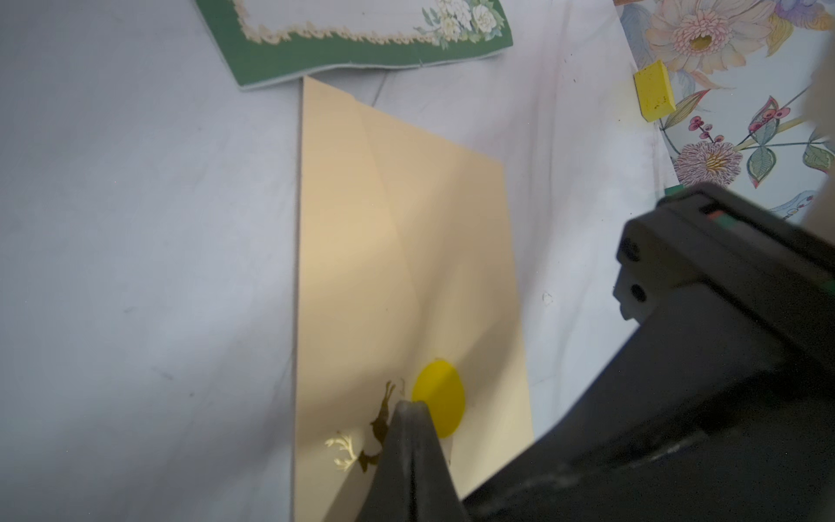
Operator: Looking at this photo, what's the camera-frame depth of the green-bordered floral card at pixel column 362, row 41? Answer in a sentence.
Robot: The green-bordered floral card at pixel column 362, row 41 is at a depth of 4.5 inches.
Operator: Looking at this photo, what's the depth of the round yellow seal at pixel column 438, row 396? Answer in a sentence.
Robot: The round yellow seal at pixel column 438, row 396 is at a depth of 4.1 inches.
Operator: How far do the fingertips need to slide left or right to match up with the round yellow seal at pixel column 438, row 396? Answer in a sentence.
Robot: I need to move sideways to line up with the round yellow seal at pixel column 438, row 396, and the move is 0.3 inches to the right.
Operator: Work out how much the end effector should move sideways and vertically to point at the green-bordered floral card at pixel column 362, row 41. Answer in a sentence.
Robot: The alignment correction needed for the green-bordered floral card at pixel column 362, row 41 in the end effector's frame is 0.8 inches to the left and 4.2 inches up.
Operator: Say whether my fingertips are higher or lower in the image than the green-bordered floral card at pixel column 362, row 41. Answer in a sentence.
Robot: The fingertips are lower in the image.
